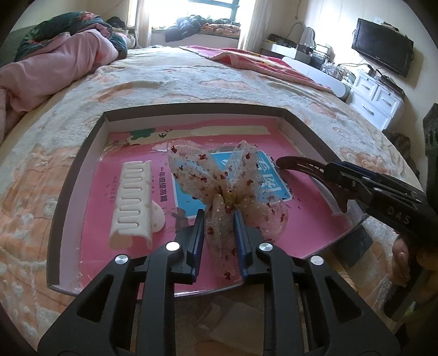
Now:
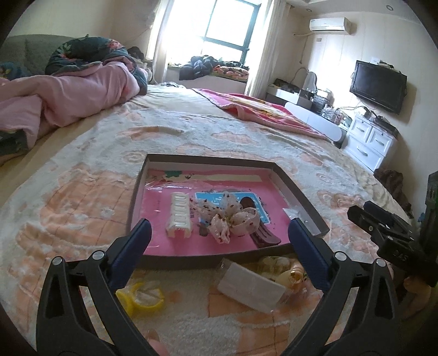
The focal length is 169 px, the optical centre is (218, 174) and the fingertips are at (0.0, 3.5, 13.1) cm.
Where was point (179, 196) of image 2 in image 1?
[134, 168]
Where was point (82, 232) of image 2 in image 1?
[25, 242]
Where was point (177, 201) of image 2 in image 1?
[128, 179]
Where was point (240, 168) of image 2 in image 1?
[238, 117]
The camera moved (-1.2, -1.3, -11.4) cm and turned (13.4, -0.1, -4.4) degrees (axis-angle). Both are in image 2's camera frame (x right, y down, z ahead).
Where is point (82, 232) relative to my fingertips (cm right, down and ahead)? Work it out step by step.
In image 1: (25, 242)
Lens distortion: too large to triangulate
Depth by eye: about 16.9 cm
Right of the camera: about -19.2 cm
Down from the camera: about 8.2 cm
From the fingertips = (right, down, depth) - fingertips = (-19.2, 8.2, 16.9) - (0.0, 3.5, 13.1) = (-19.2, 4.7, 3.8) cm
Would closing now pinch that exact spot? no
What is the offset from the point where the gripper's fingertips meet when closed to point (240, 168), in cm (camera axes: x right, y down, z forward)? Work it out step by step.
In image 1: (238, 117)
Lens distortion: small
Without the rotation = (238, 117) rotated by (-13.4, 0.1, 4.4) degrees = (240, 160)
Disparity in y = 160 - 168 = -8 px, too small to triangulate
Depth by eye: about 38.7 cm
Right of the camera = (x - centre x) * depth / focal length = (240 - 218) * 38.7 / 169 = 5.0 cm
Down from the camera = (y - centre y) * depth / focal length = (168 - 174) * 38.7 / 169 = -1.4 cm
From the fingertips = (right, down, depth) - fingertips = (5.0, -1.4, 38.7) - (0.0, 3.5, 13.1) = (5.0, -4.9, 25.6) cm
Would closing now pinch that exact spot? no
